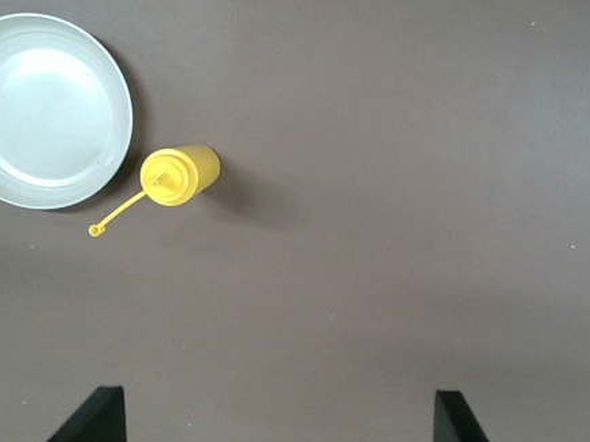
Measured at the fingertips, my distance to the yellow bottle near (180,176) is 294 millimeters.
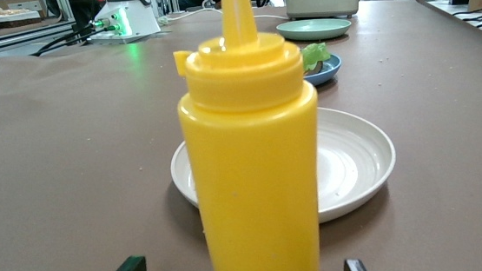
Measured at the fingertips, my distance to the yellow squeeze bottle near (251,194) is 71 millimeters.
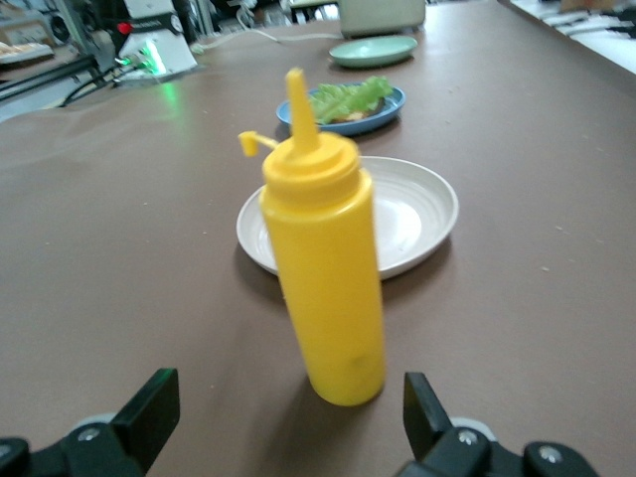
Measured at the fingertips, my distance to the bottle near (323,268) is 50 millimeters.
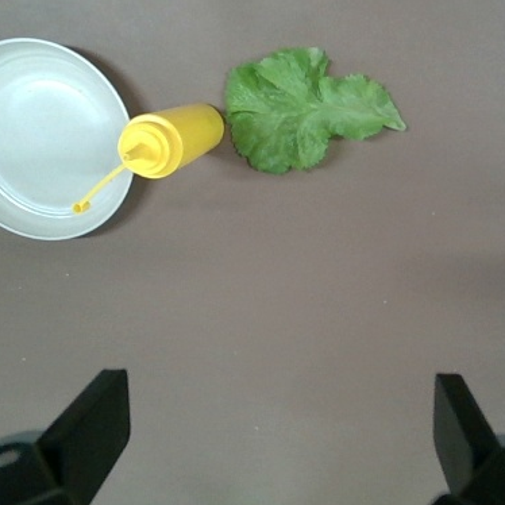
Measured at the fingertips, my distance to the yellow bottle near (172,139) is 260 millimeters.
